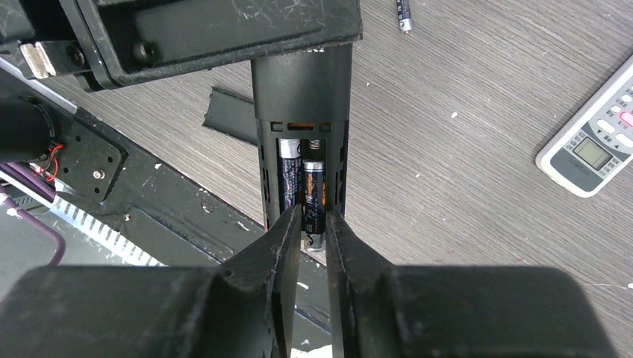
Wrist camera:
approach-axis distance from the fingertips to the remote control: 0.10 m.
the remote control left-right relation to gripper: Right.
